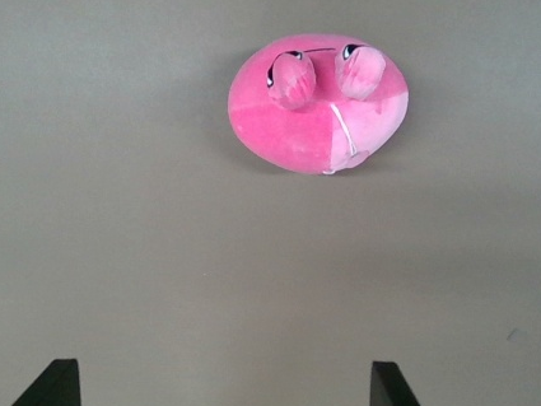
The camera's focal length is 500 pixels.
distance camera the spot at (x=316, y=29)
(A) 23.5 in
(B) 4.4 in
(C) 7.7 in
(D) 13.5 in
(A) 23.5 in
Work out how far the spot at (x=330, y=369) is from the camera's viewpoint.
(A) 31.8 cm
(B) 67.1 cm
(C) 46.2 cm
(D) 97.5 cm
(B) 67.1 cm
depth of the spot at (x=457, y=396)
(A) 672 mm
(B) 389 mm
(A) 672 mm
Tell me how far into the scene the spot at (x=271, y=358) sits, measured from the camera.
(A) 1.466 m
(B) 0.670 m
(B) 0.670 m
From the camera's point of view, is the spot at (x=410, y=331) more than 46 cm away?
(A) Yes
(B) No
(A) Yes
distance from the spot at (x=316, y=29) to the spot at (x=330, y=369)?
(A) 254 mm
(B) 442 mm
(B) 442 mm
